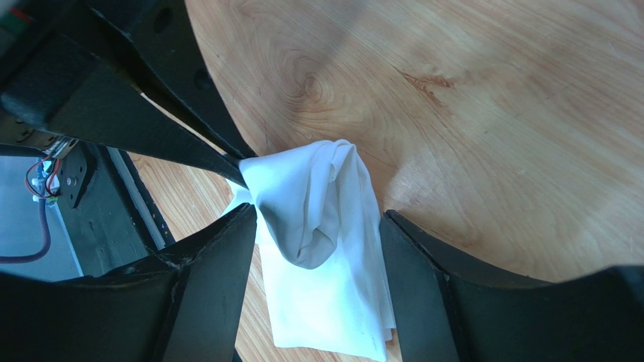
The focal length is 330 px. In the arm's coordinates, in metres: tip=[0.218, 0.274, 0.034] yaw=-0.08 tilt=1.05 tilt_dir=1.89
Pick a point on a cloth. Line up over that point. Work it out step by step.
Cloth: pixel (309, 192)
Going straight down, the gripper lands at: (316, 217)
Offset right in the picture ~ 0.005 m (as if seen from straight overhead; perspective puts the point's pixel left of the landing spot)
Offset up in the picture ~ 0.010 m
Picture right, in the arm's axes = (cos(yaw), sin(yaw)) = (cos(-0.08), sin(-0.08)) = (0.997, -0.080)
Picture up, in the arm's axes = (-sin(yaw), cos(yaw)) = (0.080, 0.997)
Move = offset right * picture right + offset up * picture up = 0.005 * (0.997, -0.080) + 0.010 * (0.080, 0.997) = (0.006, 0.010) m
Target = tip + move = (0.218, 0.274) + (0.006, 0.010) = (0.224, 0.284) m
Length of the move = sqrt(0.006**2 + 0.010**2) = 0.012 m
Lined up before moving (within 0.02 m)? 0.012 < 0.02, so yes
